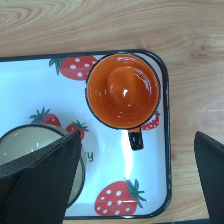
[request] gap between jaw tips and the strawberry-print tray at pixel 4,86?
[A] 774mm [B] 470mm [C] 285mm
[reply] C
[request] From the jaws, how far left or right is the orange cup at pixel 123,91?
[A] right by 23mm [B] left by 23mm
[reply] B
[request] Compute the distance along the gripper's forward axis from the finger tips to the orange cup at pixel 123,91.
[A] 142mm [B] 73mm
[reply] A
[request] Which way must you shift to be aligned with the beige bowl at pixel 24,143: left or right?
[A] right [B] left
[reply] B
[request] Approach-axis distance from fingertips to the beige bowl at pixel 24,143, please.
[A] 64mm [B] 30mm
[reply] A
